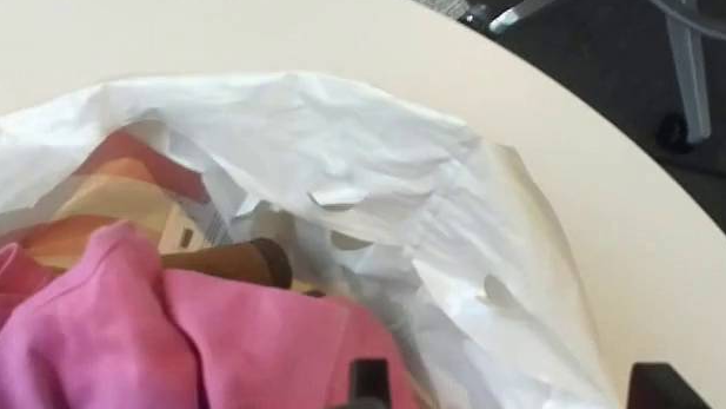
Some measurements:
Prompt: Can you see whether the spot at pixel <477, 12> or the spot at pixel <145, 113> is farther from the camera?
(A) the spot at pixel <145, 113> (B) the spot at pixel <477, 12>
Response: B

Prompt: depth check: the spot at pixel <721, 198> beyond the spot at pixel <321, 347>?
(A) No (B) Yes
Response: B

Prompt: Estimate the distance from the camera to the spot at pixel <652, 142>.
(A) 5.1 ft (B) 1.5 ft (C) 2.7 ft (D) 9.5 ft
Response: A

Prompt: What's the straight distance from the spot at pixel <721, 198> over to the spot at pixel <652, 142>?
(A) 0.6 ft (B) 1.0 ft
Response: A

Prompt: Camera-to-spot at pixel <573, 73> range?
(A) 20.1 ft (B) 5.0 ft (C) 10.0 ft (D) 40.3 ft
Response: B

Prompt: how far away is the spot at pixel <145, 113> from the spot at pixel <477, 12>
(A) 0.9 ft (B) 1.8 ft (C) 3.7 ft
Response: C

